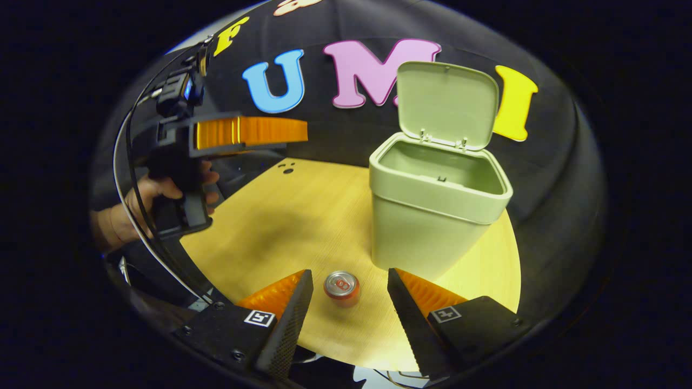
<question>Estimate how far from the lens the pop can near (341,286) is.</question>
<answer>22.2 cm</answer>
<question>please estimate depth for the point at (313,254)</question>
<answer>39.6 cm</answer>
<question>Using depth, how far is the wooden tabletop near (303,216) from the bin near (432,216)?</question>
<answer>40.7 cm</answer>
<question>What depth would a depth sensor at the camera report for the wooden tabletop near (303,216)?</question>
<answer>51.9 cm</answer>
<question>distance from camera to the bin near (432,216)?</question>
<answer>18.7 cm</answer>
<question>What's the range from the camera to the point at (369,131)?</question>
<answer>57.2 cm</answer>
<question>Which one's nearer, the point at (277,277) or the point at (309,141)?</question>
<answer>the point at (277,277)</answer>
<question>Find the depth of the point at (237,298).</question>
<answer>28.3 cm</answer>
